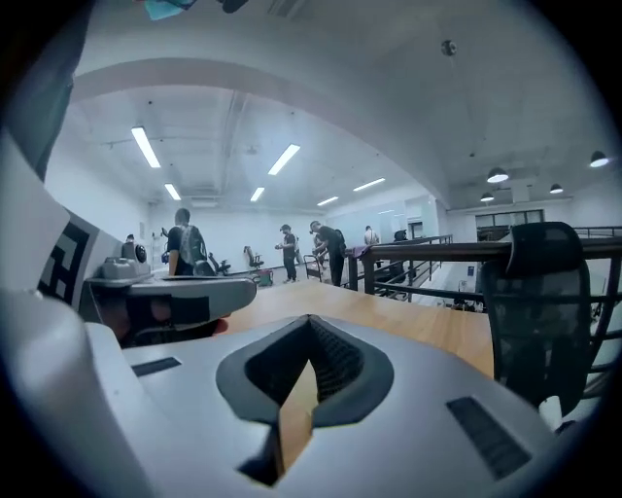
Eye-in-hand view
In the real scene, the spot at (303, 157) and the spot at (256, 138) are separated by 1.43 metres, point to point.
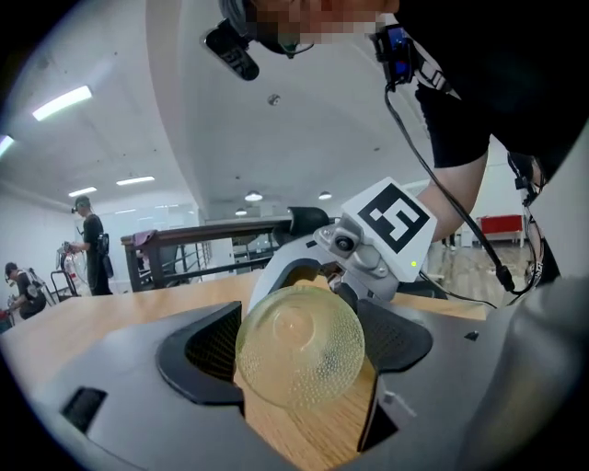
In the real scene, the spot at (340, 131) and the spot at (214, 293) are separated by 4.24 metres, point to point.
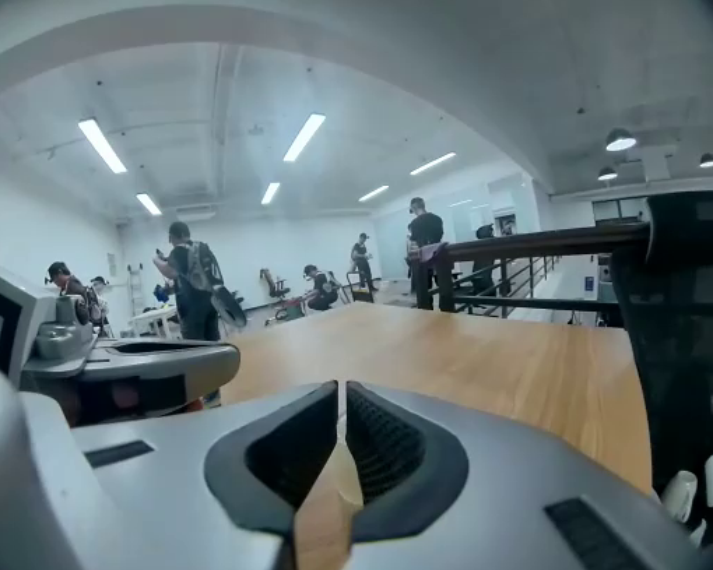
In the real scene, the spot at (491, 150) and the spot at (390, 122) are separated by 2.63 metres, point to point.
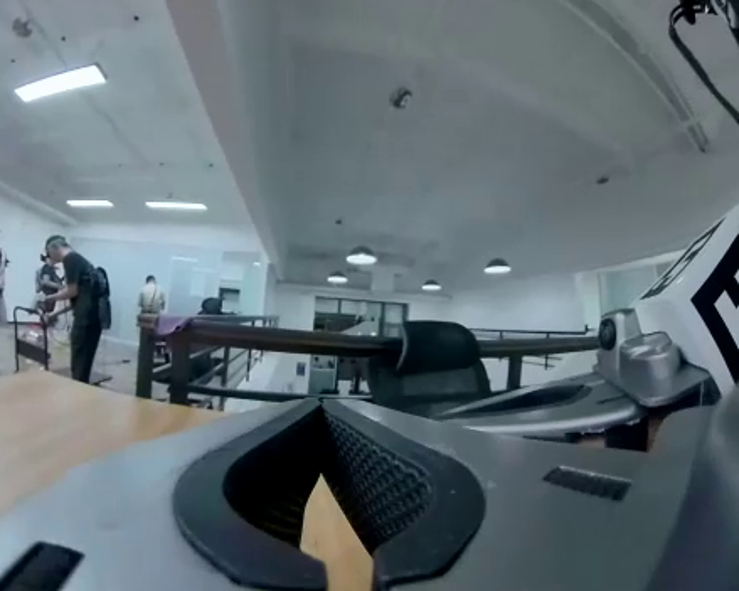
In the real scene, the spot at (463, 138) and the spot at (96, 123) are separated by 5.34 metres, point to point.
